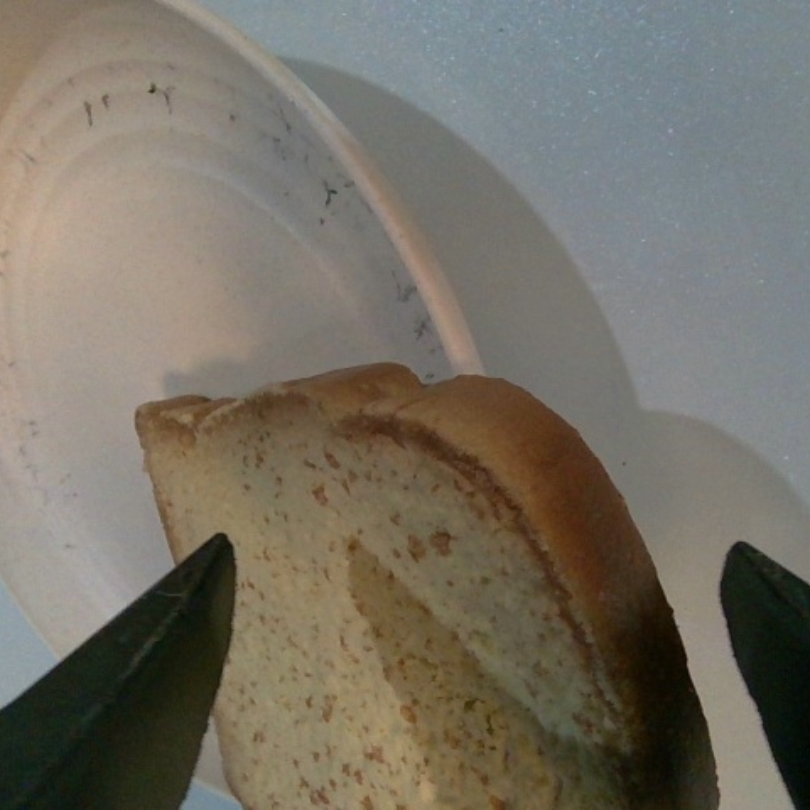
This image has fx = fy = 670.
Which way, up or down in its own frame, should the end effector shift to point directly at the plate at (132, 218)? It's up.
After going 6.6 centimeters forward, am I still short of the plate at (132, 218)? Yes.
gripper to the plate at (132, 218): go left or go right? Left, judging by the image.
